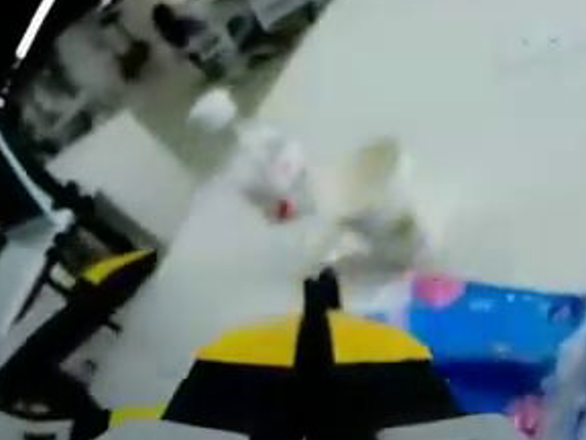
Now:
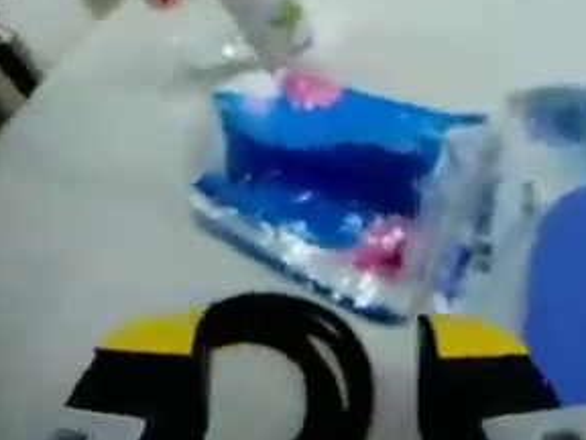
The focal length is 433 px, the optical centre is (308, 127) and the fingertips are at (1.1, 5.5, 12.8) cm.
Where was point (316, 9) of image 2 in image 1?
[424, 213]
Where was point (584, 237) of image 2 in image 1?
out of view
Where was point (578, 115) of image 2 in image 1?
out of view
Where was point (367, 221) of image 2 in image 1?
[506, 405]
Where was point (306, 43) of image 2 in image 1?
[421, 243]
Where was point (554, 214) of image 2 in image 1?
out of view
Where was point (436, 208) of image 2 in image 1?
[557, 384]
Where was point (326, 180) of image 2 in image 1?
[466, 374]
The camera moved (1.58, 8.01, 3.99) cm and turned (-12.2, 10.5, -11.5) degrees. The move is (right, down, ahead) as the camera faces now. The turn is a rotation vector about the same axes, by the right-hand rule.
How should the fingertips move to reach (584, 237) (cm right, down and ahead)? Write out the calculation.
In image 1: out of view, so can't triangulate
Estimated depth ≈ 13.4 cm
Right of the camera ≈ 10.3 cm
Down from the camera ≈ 4.1 cm
Offset = (right, down, depth) - fingertips = (10.3, 4.1, 13.4) - (1.1, 5.5, 12.8) = (9.2, -1.4, 0.6) cm
Between the fingers? no
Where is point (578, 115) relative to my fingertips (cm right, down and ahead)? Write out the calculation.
In image 1: out of view, so can't triangulate
Estimated depth ≈ 16.6 cm
Right of the camera ≈ 12.1 cm
Down from the camera ≈ -0.6 cm
Offset = (right, down, depth) - fingertips = (12.1, -0.6, 16.6) - (1.1, 5.5, 12.8) = (11.0, -6.1, 3.8) cm
Between the fingers? no
